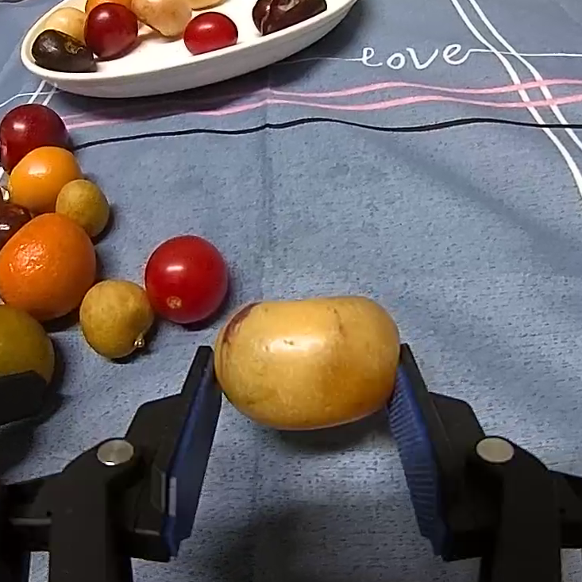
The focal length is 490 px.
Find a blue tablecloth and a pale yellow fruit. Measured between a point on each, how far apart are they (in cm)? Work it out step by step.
Blue tablecloth: pixel (472, 210), depth ~ 19.3 cm
Pale yellow fruit: pixel (306, 360), depth ~ 10.1 cm
Offset in the image plane ~ 7.7 cm
Depth offset = 19.3 - 10.1 = 9.2 cm
Total distance = sqrt(offset in the image plane**2 + depth offset**2) = sqrt(7.7**2 + 9.2**2) = 12.0 cm
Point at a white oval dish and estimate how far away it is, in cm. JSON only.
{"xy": [314, 19], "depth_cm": 25.4}
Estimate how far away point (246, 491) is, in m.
0.13
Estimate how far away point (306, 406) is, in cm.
10.1
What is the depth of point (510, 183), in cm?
20.1
